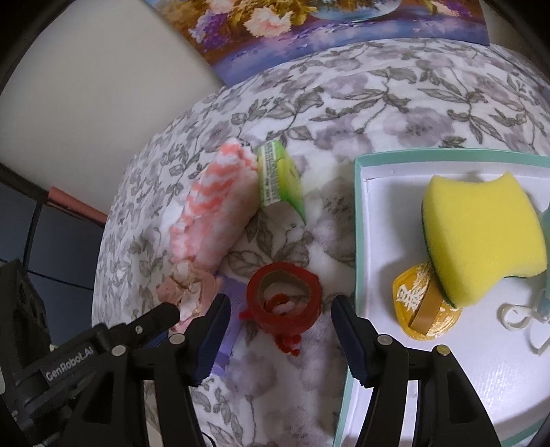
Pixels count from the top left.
which one is more distant the towel at (212, 206) or the gold packet at (422, 303) the towel
depth of the green box at (282, 179) ~147 millimeters
Range to the teal-rimmed tray at (357, 241)? ~124 millimeters
I'd like the distance from the camera to the cloth at (185, 289). ~174 millimeters
What's the range from the camera to the spot at (303, 220)? ~170 millimeters
